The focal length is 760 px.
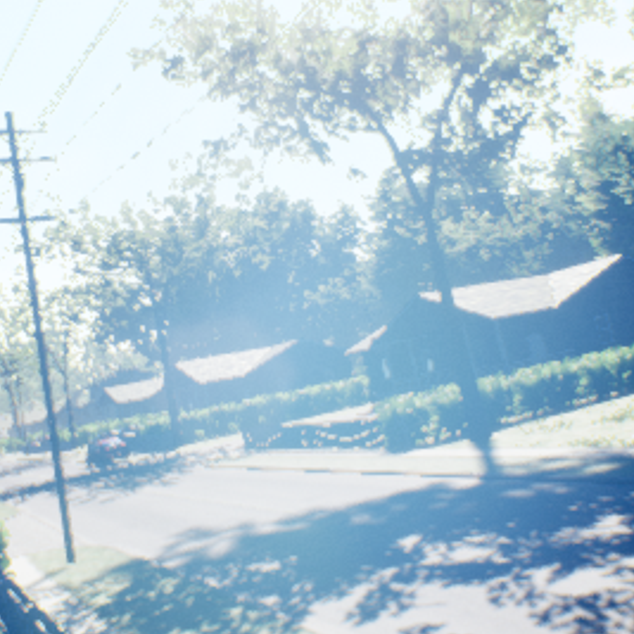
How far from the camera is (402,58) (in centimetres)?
3153

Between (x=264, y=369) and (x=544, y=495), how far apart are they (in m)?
53.2

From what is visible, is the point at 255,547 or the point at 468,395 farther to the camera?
the point at 468,395

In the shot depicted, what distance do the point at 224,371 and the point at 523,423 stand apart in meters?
41.1

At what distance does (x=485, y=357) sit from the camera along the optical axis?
49.1 m

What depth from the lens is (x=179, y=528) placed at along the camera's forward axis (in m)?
21.8

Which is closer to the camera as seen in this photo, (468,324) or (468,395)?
(468,395)

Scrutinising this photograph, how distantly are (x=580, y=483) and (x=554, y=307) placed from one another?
83.0 ft

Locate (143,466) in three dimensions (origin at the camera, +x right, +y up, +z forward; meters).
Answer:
(-10.44, -8.55, 45.03)

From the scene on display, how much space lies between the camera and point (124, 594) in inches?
585

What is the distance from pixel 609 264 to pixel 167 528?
3208 centimetres

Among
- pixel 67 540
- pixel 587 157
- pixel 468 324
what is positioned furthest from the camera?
pixel 587 157

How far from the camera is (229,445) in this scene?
49442 millimetres

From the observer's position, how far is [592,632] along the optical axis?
970cm

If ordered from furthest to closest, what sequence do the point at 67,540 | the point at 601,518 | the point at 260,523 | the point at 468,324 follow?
the point at 468,324
the point at 260,523
the point at 67,540
the point at 601,518

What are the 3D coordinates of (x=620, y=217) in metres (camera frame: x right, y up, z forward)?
(29.53, 10.41, 78.28)

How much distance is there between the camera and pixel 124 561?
59.1 ft

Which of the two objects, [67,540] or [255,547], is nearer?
[255,547]

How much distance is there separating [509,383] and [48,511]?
66.0 feet

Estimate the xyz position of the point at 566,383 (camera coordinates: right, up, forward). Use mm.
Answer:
(10610, -2637, 35075)

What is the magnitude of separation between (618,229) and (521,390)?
50.0 meters

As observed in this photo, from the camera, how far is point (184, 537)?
20.3m

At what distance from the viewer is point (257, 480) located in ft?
95.4
